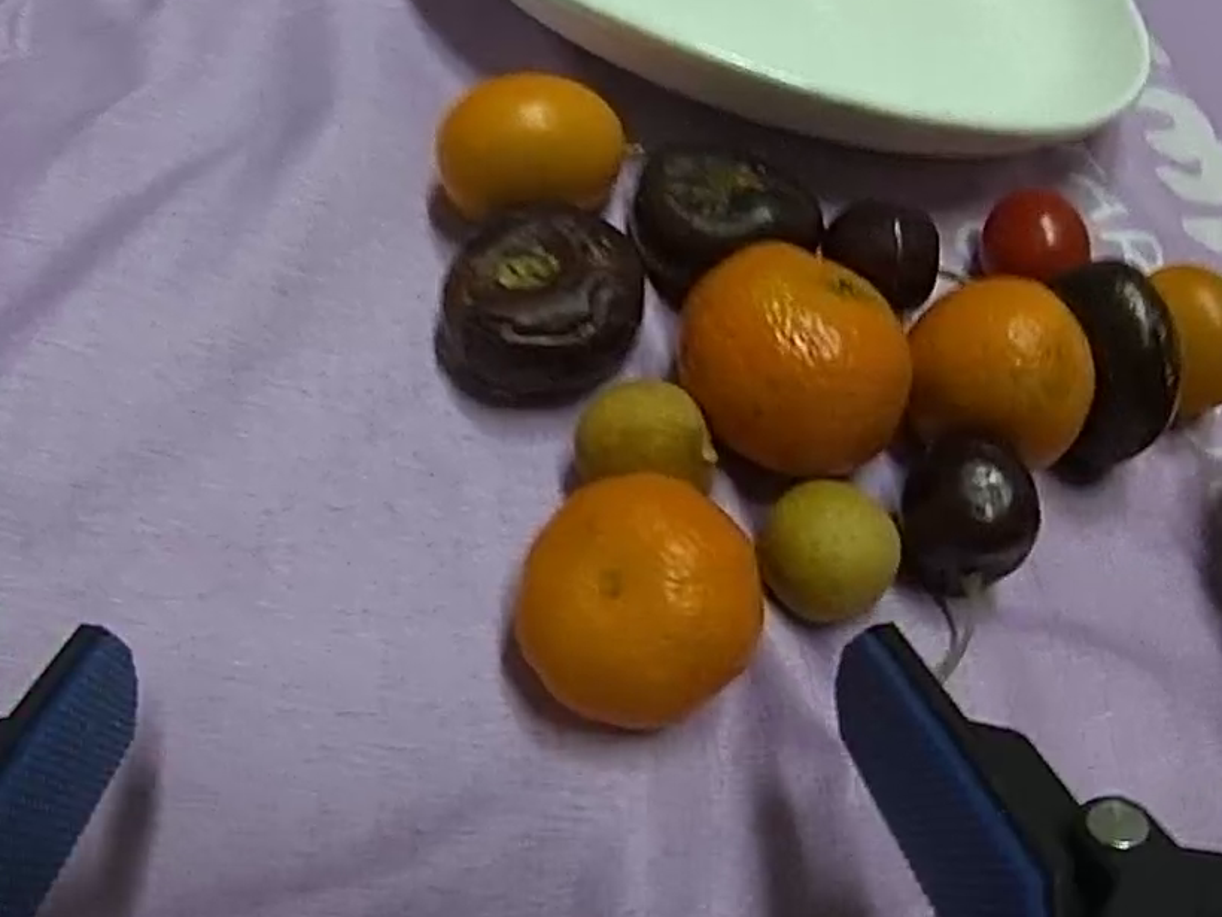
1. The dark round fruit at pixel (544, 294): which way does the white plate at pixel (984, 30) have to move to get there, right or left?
Left
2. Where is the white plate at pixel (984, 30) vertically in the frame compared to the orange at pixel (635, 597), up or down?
Up
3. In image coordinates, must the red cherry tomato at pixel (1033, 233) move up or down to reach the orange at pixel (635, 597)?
Down
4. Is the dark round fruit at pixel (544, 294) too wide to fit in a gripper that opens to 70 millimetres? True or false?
False
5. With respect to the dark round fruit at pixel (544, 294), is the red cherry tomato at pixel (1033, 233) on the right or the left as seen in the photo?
Right
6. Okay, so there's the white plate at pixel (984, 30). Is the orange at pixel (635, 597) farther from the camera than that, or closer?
Closer
